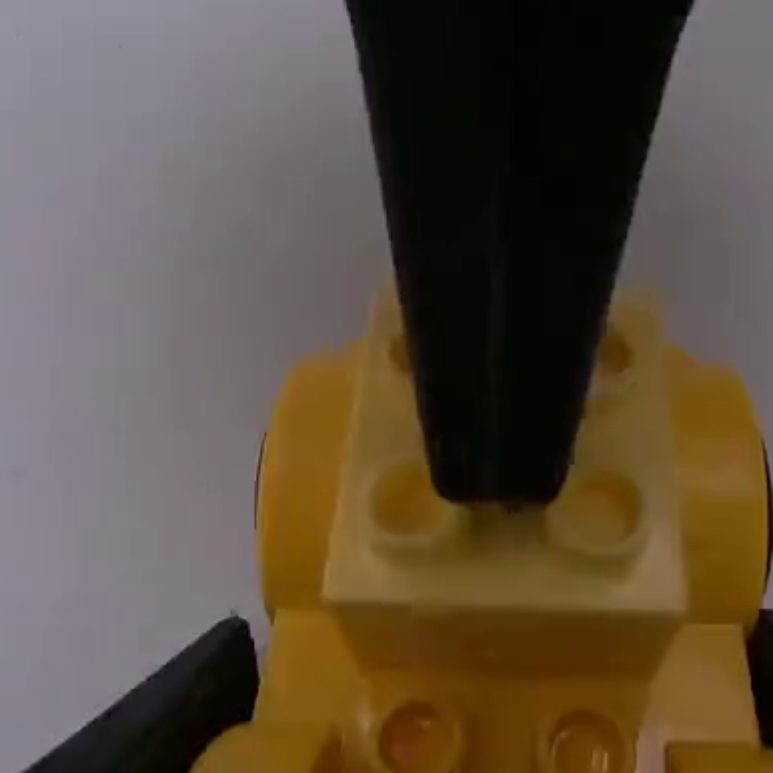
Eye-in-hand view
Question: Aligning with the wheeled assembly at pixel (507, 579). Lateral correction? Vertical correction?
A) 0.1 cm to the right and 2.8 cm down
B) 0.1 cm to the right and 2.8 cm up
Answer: B

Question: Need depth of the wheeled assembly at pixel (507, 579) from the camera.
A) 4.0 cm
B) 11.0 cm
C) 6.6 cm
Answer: C

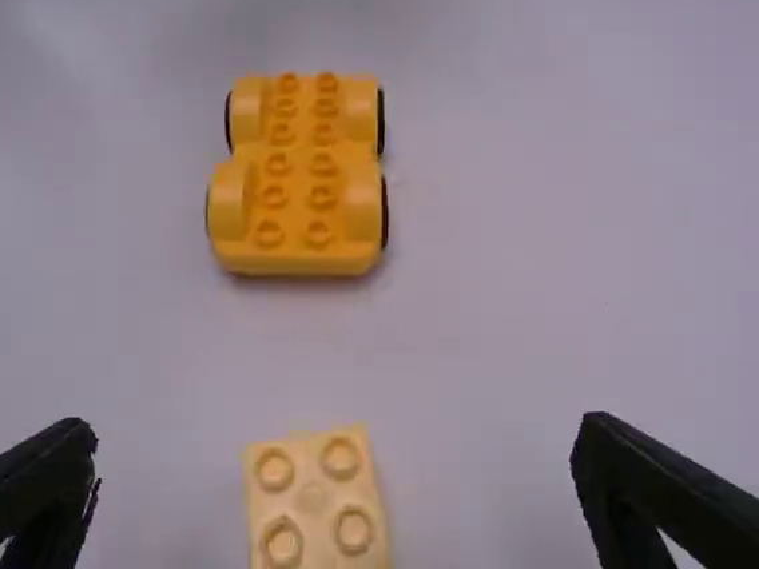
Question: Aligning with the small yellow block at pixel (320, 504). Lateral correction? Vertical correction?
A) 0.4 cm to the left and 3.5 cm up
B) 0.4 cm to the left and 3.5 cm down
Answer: B

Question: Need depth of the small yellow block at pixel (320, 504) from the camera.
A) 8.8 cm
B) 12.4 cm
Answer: B

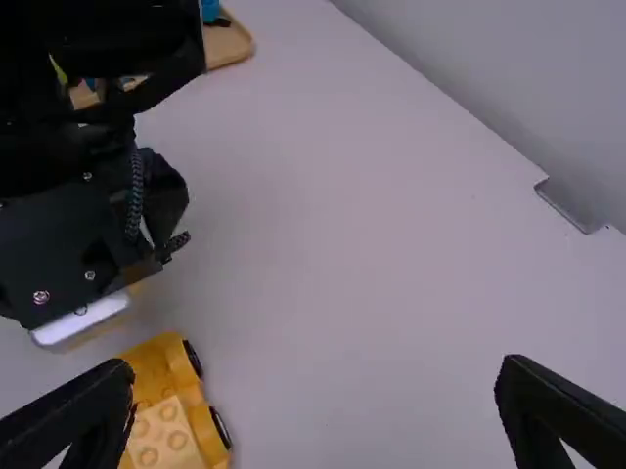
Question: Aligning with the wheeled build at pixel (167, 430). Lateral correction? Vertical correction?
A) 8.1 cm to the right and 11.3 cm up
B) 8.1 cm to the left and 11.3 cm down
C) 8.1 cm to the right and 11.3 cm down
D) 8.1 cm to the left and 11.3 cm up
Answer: B

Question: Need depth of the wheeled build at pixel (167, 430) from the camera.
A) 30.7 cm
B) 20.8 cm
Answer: B

